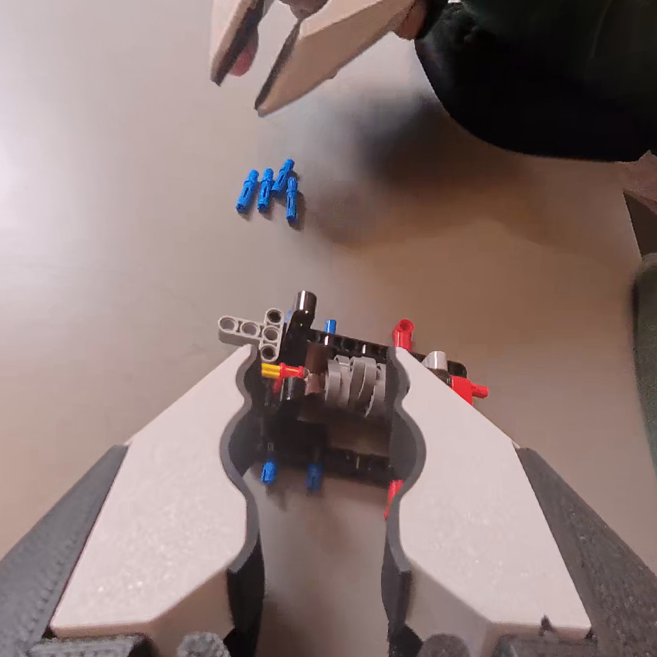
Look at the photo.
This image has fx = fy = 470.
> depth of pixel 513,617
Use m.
0.059 m
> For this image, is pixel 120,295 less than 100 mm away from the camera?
Nope
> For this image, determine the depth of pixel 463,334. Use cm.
22.7 cm
